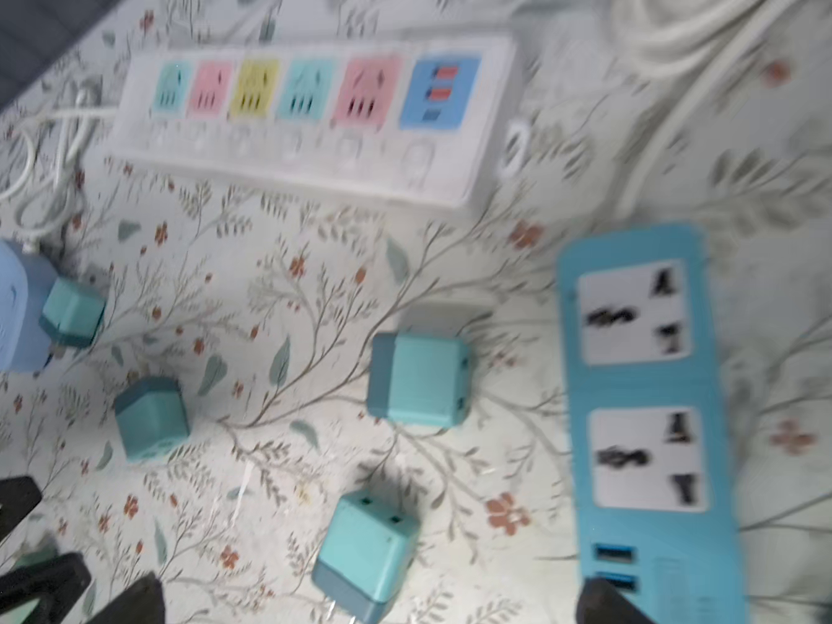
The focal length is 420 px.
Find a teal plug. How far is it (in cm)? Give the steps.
Location: (74, 312)
Endpoints: (62, 345), (82, 284)
Apparent size = √((82 - 62)² + (345 - 284)²) = 64 px
Real size ≈ 5.0 cm
Depth = focal length × real size / apparent size = 420 × 5.0 / 64 = 32.8 cm
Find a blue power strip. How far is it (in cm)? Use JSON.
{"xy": [641, 413], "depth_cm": 15.2}
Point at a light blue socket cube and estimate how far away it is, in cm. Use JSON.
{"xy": [10, 308], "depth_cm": 36.1}
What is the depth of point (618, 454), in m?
0.154
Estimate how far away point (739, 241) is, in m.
0.167
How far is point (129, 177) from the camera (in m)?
0.362
